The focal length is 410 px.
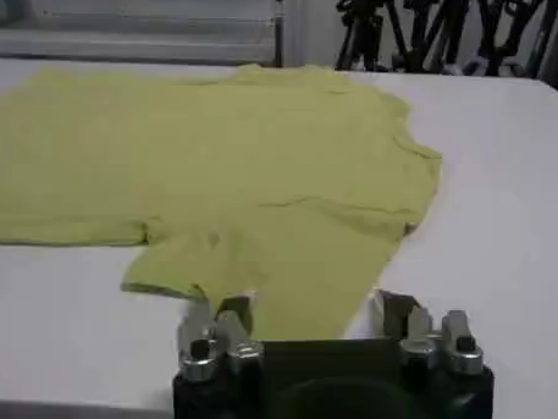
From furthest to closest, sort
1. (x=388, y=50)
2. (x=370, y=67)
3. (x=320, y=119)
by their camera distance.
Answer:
(x=388, y=50) → (x=370, y=67) → (x=320, y=119)

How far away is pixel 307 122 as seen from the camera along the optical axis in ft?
1.460

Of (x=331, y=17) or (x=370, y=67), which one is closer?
(x=370, y=67)

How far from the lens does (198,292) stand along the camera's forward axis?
22.9 cm

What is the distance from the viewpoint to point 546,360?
0.192 metres

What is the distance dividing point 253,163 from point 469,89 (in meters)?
0.384

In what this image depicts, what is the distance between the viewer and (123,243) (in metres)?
0.271

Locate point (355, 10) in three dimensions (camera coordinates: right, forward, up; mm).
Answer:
(212, 1104, 544)

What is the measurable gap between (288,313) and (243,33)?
3.402ft

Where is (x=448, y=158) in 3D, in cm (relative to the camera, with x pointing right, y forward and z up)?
(16.5, 38.2, 5.0)

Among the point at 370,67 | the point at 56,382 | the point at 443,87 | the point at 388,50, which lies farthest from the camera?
the point at 388,50

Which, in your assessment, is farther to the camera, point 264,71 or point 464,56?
point 464,56

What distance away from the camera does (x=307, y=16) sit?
4.904ft

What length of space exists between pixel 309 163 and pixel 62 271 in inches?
8.24

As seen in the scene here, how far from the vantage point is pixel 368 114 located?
0.472 m

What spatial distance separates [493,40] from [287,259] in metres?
1.295

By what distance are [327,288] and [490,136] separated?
0.313 meters

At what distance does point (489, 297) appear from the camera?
229 mm

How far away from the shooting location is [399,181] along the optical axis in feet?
1.111

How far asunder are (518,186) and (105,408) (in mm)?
346

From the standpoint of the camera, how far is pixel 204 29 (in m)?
1.138

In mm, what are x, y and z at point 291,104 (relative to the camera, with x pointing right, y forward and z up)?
(16, 493, 126)

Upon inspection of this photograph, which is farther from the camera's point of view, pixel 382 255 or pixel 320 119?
pixel 320 119
